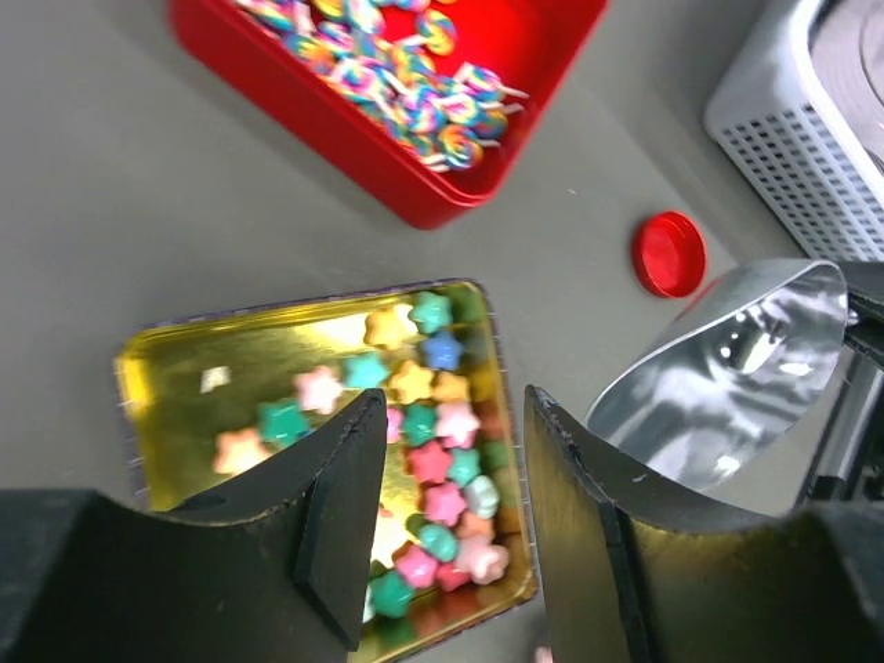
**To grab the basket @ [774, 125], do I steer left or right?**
right

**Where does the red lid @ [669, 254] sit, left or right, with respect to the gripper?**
right

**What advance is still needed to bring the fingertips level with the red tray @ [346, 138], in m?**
0.166 m

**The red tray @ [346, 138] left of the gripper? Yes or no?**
yes

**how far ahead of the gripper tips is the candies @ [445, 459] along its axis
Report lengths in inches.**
2.2 in

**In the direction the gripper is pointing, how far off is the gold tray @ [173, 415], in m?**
0.052 m

